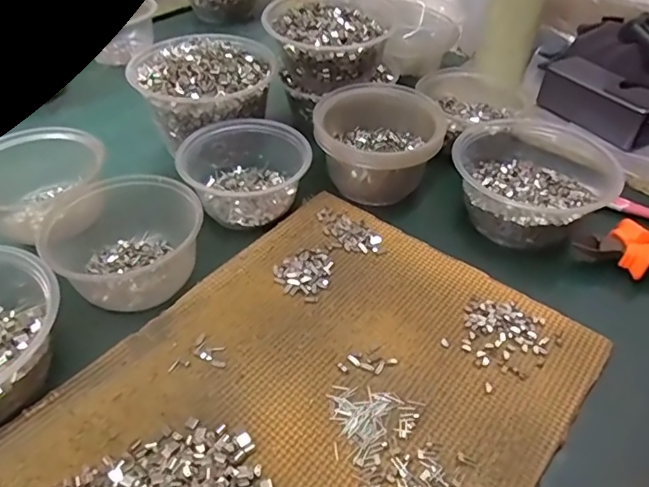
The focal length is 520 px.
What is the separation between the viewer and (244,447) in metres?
0.31

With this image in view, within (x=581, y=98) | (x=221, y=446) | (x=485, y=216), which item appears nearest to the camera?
(x=221, y=446)

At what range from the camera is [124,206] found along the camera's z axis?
0.46 meters

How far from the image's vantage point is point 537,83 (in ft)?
2.19

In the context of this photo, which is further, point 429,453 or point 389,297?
point 389,297

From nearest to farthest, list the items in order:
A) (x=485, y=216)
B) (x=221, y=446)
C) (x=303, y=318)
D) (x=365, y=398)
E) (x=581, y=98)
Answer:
(x=221, y=446), (x=365, y=398), (x=303, y=318), (x=485, y=216), (x=581, y=98)

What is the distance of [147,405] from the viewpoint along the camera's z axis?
33.5 centimetres

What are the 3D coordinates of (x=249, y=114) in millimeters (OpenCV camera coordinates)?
(-72, -125, 504)

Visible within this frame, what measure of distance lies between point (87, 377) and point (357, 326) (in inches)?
7.35

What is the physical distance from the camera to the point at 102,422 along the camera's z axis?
326 millimetres

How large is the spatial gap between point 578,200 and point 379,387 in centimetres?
25.2

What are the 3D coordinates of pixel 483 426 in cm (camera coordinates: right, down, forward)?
(9.8, 11.3, 32.2)

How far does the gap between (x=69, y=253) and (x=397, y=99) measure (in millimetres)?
323

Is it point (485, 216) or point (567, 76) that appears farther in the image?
point (567, 76)

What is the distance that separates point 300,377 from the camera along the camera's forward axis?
1.142ft

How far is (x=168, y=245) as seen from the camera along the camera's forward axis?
443 millimetres

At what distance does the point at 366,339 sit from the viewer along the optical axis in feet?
1.21

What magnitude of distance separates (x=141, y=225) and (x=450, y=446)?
0.998ft

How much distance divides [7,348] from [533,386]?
340 millimetres

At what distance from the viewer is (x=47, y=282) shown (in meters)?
0.34

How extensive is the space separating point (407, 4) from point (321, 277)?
0.42m

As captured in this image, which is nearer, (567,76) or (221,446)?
(221,446)

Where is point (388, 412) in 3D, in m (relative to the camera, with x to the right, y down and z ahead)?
(0.041, 0.106, 0.329)
